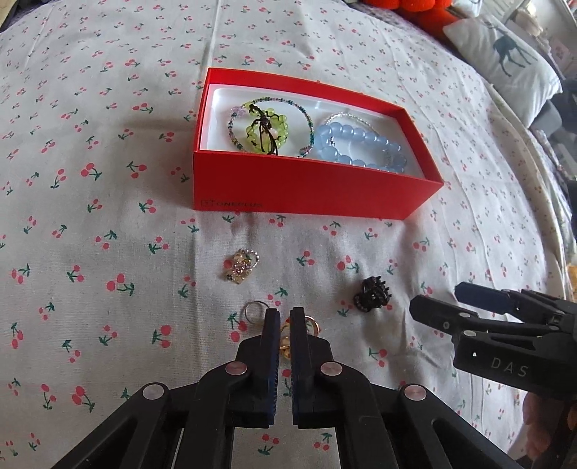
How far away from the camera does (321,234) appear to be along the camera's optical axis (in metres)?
0.19

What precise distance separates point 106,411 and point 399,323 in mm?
203

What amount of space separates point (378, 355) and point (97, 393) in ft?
0.60

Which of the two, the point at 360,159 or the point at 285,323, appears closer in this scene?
the point at 285,323

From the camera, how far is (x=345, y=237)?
0.20m

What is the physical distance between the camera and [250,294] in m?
0.16

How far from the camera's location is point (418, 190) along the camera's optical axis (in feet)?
0.59

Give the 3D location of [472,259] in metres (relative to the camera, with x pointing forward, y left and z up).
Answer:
(0.229, -0.193, -0.017)

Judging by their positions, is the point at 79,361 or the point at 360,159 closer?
the point at 79,361

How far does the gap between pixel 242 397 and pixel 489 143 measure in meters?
0.53

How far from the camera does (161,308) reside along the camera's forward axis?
139 millimetres

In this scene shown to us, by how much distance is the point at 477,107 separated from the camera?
1.302ft

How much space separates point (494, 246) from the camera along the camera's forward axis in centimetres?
25.2

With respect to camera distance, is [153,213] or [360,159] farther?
[360,159]

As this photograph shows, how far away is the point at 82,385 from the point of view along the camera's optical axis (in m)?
0.10

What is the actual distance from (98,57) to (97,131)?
0.14 meters

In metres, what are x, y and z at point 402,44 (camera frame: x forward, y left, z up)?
(0.382, -0.226, 0.394)

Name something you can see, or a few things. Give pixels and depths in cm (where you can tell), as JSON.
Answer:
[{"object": "blue bead bracelet", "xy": [355, 144]}, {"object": "green bead bracelet", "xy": [265, 128]}, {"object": "pink-gold charm", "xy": [240, 266], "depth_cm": 16.5}, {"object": "open red box", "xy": [309, 188], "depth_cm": 16.4}, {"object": "black jewelled clip", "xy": [371, 294], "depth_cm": 17.3}, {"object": "gold rings", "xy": [309, 320]}]
